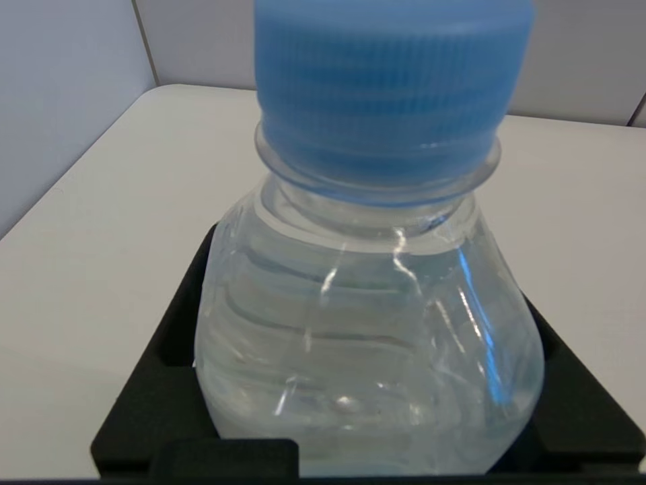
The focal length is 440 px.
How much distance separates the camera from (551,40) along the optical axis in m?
0.311

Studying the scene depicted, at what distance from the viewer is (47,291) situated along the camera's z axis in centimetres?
23.4

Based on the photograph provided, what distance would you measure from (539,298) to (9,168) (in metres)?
0.324

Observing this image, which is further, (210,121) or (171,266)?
(210,121)

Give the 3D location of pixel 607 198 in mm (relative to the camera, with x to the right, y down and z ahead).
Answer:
(187, -29, 291)

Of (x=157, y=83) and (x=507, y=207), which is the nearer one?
(x=507, y=207)

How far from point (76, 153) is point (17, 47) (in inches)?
3.22

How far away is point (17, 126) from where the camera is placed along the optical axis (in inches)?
10.50

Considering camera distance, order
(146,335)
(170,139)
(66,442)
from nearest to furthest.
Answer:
(66,442) < (146,335) < (170,139)

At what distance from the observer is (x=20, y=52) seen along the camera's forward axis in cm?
26.1

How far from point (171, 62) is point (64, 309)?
0.252 metres

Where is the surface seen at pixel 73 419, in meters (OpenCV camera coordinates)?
(-0.111, 0.078, 0.186)

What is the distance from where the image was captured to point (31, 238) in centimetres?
26.2

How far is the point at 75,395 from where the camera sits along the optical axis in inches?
7.62

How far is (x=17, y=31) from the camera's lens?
255 millimetres

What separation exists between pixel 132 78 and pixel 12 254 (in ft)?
0.630

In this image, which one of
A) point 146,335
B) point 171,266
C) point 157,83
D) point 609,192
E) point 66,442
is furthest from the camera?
point 157,83

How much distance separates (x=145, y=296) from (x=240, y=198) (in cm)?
8.8

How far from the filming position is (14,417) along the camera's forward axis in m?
0.186

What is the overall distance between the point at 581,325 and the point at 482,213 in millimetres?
86

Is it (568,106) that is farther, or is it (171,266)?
(568,106)

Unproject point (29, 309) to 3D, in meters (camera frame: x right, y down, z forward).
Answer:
(-0.158, 0.036, 0.226)

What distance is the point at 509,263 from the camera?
252 millimetres
